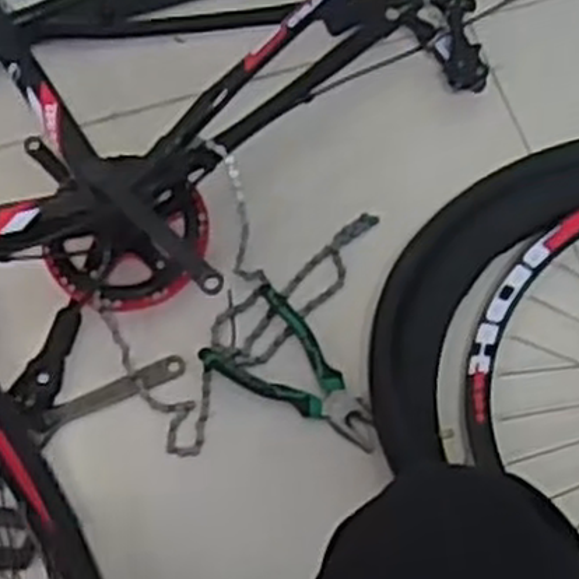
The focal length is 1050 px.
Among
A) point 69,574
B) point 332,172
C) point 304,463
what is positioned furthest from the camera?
point 332,172

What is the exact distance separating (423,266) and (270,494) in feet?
0.85

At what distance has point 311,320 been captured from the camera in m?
1.02

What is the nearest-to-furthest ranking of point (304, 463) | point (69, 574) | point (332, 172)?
point (69, 574) → point (304, 463) → point (332, 172)

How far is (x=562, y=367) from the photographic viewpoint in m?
0.97

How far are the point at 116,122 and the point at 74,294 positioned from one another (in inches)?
7.90

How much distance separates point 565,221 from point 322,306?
24.8 cm

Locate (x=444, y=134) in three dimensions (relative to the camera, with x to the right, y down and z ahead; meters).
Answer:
(0.159, -0.158, 1.097)

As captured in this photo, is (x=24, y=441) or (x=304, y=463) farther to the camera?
(x=304, y=463)

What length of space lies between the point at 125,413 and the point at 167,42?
17.19 inches

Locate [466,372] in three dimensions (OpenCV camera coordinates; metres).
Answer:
(0.165, 0.078, 0.972)

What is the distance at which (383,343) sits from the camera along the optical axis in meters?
0.98

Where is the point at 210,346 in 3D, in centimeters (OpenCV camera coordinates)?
(-7.6, 5.5, 101.2)

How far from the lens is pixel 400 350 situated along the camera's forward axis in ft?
3.19

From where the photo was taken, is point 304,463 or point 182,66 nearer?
point 304,463

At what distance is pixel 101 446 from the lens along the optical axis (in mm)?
971

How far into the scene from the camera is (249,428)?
98.1 cm

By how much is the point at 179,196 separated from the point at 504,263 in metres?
0.32

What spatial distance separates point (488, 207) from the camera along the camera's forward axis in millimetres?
1021

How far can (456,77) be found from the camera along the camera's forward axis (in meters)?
1.10

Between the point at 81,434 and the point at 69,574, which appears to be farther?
the point at 81,434

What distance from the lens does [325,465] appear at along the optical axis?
956mm

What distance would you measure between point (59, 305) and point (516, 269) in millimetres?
442
